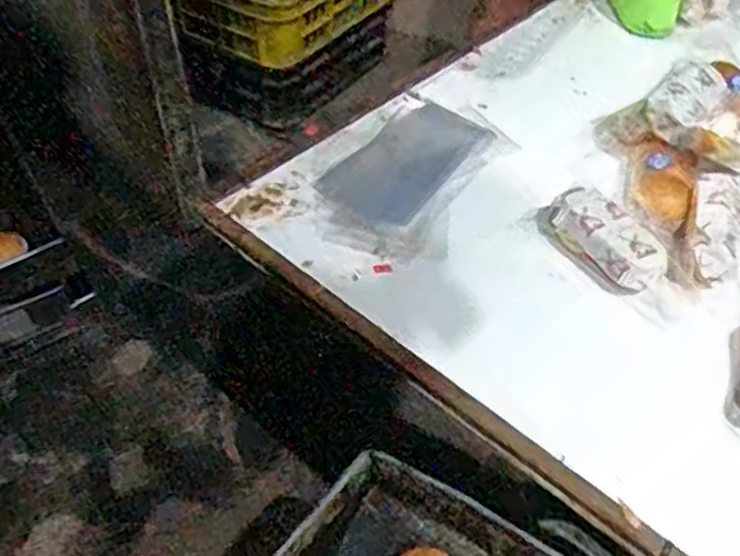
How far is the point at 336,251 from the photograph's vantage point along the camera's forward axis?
2.763 feet

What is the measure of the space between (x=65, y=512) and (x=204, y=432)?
19.2cm

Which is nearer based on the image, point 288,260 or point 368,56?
point 288,260

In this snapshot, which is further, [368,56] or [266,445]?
[368,56]

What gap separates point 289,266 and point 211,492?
32.2 centimetres

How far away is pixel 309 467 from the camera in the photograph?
928 millimetres

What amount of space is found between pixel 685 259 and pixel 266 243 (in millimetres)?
463

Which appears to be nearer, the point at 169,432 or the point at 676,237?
the point at 676,237

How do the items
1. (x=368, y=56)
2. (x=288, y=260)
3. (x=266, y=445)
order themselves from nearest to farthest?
(x=288, y=260), (x=266, y=445), (x=368, y=56)

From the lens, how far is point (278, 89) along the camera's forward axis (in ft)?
4.760

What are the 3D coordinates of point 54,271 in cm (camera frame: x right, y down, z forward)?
(-41.9, -0.9, 96.3)

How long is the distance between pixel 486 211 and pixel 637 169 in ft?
0.707

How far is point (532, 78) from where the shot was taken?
3.623 feet

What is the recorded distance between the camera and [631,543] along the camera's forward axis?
2.051 feet

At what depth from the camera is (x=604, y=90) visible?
1.083m

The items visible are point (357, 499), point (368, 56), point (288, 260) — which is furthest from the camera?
point (368, 56)

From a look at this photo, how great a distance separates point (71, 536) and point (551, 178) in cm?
73.9

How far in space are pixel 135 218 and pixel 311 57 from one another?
1.932 ft

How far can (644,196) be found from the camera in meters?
0.874

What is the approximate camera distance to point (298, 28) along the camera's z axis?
52.75 inches

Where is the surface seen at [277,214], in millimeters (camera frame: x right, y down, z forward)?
(-111, -77, 874)

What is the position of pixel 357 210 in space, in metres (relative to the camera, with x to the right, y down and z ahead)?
(-0.015, -0.082, 0.880)

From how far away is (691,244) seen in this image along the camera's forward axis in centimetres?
77.9
